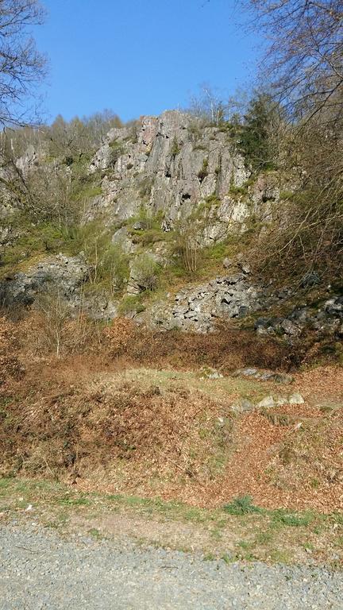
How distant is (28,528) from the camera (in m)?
5.64

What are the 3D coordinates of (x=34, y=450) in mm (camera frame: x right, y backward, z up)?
(-2637, -8516, -2805)

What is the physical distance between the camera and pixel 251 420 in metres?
9.40

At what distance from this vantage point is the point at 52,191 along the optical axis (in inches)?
1209

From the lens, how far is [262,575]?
4445 mm

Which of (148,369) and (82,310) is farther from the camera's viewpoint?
(82,310)

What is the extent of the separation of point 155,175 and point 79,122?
105 ft

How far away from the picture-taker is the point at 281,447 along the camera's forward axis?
7.83m

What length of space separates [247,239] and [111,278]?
9.28 metres

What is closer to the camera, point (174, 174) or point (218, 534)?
point (218, 534)

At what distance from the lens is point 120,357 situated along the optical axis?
55.0 ft

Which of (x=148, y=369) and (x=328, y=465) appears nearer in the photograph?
(x=328, y=465)

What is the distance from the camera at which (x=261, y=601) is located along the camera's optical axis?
4000 mm

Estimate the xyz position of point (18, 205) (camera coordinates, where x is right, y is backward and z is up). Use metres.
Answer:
(-4.17, -12.06, 2.72)

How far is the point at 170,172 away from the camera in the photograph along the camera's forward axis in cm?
3797

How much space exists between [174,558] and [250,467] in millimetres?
3078

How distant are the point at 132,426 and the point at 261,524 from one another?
3836 millimetres

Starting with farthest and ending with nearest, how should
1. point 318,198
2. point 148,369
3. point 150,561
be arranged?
point 148,369
point 318,198
point 150,561

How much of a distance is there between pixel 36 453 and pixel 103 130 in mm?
63130

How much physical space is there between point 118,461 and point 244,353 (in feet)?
28.2

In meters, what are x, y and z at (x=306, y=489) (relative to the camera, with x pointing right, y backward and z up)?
(2.01, -6.61, -2.76)

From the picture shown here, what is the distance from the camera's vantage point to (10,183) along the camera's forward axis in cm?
1156

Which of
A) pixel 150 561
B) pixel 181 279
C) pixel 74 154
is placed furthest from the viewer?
pixel 74 154
